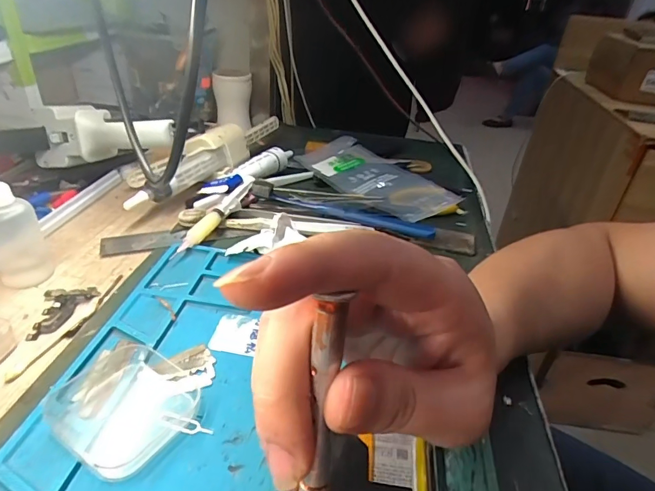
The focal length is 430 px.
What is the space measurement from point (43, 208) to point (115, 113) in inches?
11.04

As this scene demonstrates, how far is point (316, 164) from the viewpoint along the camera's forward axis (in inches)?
19.61

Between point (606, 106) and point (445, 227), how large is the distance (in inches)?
26.56

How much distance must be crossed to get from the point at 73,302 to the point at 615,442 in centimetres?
129.5

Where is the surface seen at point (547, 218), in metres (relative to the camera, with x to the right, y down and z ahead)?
(0.533, -0.066, 1.047)

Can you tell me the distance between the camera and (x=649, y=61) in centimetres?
79.8

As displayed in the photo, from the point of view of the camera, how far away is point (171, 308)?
307 millimetres

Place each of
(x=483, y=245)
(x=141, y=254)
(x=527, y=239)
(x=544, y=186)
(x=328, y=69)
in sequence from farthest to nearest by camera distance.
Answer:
(x=544, y=186) > (x=328, y=69) > (x=483, y=245) > (x=141, y=254) > (x=527, y=239)

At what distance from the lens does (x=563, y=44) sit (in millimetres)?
1007

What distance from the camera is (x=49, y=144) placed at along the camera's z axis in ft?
1.348

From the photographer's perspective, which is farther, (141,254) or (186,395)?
(141,254)

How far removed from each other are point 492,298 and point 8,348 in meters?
0.296

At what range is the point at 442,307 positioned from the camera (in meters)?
0.136

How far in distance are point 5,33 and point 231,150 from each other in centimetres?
23.5

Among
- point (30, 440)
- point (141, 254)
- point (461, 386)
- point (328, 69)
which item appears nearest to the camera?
point (461, 386)

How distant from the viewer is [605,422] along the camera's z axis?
1081 mm

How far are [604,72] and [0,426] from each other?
1.122 meters

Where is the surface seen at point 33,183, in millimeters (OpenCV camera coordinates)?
(-288, -61, 424)

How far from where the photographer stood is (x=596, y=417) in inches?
42.32

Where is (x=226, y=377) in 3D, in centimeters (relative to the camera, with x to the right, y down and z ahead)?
(-6.2, 8.0, 26.4)

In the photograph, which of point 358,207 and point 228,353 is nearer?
point 228,353

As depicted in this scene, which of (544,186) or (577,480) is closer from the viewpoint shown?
(577,480)

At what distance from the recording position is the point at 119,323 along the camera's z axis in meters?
0.292
